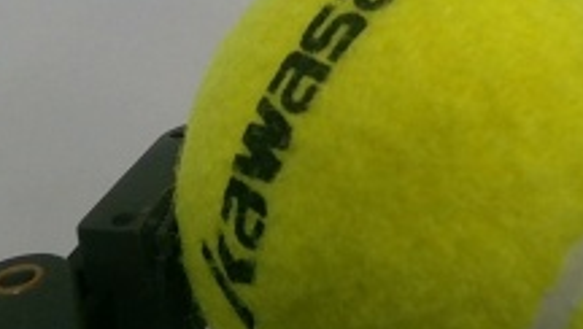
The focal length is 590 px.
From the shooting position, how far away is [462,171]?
0.04m

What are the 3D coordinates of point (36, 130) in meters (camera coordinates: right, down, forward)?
(-0.081, -0.011, 0.199)

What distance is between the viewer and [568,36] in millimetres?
39

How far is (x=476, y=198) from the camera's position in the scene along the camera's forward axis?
3.7cm

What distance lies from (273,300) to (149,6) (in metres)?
0.19

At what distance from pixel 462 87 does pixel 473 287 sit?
1.3cm

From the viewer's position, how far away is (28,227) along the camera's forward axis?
18.9 centimetres

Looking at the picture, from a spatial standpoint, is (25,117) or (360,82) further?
(25,117)

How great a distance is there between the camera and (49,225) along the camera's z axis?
0.623 ft

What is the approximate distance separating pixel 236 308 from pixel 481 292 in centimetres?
2.0

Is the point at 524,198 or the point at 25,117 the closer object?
the point at 524,198

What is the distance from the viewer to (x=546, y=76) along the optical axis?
3.8 centimetres

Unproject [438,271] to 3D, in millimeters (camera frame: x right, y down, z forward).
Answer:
(10, 7, 38)

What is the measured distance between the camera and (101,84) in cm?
20.6

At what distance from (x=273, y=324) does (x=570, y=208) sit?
0.02m

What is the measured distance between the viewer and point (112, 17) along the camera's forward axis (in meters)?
0.21

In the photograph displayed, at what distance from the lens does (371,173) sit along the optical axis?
3.9 centimetres

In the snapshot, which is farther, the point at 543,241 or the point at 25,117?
the point at 25,117

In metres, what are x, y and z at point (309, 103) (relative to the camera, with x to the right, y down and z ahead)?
(0.001, -0.004, 0.041)
